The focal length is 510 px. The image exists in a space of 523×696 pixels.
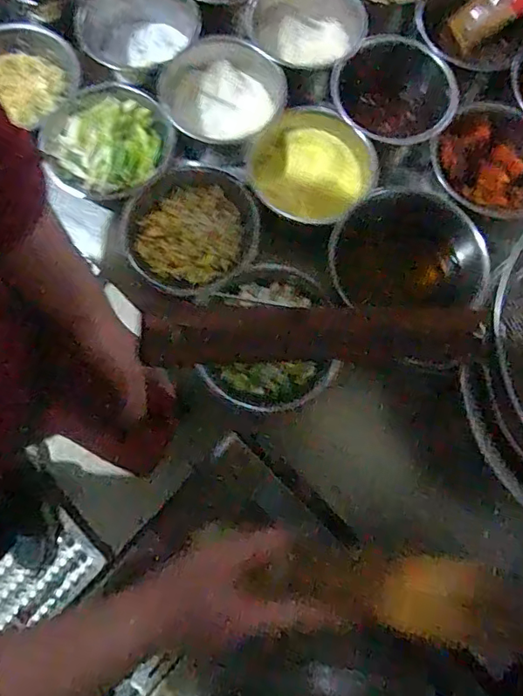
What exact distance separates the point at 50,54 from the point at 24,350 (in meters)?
0.465

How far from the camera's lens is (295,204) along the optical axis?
0.613 meters

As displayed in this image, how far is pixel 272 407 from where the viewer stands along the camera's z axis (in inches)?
23.53

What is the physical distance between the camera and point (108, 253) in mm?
616

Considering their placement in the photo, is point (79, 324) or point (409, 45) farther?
point (409, 45)

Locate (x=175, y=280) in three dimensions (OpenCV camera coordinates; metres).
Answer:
(-0.107, -0.088, 0.624)

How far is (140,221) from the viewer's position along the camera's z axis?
626 millimetres

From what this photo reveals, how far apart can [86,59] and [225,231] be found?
1.053 feet

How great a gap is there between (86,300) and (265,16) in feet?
1.727

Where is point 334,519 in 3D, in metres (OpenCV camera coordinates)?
(0.084, 0.188, 0.625)

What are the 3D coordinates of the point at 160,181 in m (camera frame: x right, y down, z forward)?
(-0.135, -0.222, 0.646)

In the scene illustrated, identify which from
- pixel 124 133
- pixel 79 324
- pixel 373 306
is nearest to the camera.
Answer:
pixel 79 324

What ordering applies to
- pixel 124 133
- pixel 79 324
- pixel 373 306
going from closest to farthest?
pixel 79 324 < pixel 373 306 < pixel 124 133

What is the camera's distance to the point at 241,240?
2.049ft

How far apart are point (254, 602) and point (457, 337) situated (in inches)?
15.10

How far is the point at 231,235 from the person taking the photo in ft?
2.053

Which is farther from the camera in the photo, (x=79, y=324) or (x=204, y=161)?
(x=204, y=161)

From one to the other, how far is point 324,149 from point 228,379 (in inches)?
12.39

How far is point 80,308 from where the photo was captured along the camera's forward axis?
0.478m

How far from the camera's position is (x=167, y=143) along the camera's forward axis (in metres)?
0.654

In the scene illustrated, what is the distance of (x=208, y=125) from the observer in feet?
2.167

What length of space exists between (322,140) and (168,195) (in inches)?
8.39

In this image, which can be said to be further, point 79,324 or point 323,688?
point 323,688
